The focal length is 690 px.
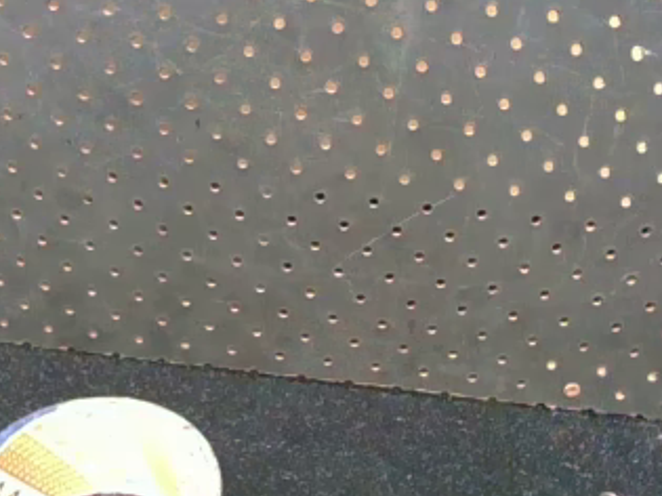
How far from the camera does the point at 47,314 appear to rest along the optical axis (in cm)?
36.8

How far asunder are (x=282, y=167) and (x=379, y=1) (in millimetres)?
84

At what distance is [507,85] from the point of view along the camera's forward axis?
0.316 metres

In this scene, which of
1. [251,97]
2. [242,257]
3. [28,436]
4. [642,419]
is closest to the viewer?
[28,436]

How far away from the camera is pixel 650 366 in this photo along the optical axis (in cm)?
36.3

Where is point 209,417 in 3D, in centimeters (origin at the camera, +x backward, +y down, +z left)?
(-33.8, 8.5, 6.2)

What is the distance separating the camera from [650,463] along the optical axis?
1.126 ft

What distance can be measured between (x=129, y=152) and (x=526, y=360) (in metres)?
0.228

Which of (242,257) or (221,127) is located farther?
(242,257)

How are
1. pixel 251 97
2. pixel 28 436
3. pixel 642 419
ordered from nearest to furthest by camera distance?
pixel 28 436 → pixel 251 97 → pixel 642 419

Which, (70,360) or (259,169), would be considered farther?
(70,360)

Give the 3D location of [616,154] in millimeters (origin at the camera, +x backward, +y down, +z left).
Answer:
(-325, -41, -128)

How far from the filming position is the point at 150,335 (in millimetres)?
369

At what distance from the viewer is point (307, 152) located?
330 mm

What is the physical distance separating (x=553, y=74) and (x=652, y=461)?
0.193 meters

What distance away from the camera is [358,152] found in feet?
1.079

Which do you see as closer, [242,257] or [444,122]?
[444,122]

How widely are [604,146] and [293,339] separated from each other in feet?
0.577

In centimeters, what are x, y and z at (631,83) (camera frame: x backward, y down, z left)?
(-31.4, -7.0, -12.9)

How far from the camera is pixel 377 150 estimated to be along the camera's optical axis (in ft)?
1.076

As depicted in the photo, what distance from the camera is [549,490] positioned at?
319mm

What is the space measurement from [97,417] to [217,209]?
0.123 metres
